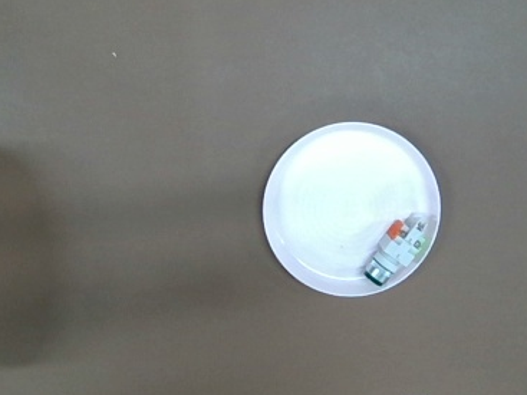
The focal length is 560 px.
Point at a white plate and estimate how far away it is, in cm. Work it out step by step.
Position in the image: (320, 198)
Endpoints: (262, 209), (440, 209)
Apparent size = 440 − 262 = 178 px
Actual size ≈ 18.6 cm
Depth = focal length × actual size / apparent size = 560 × 18.6 / 178 = 58.5 cm
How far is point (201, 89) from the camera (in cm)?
58.6
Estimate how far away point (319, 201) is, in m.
0.595
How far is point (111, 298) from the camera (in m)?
0.625
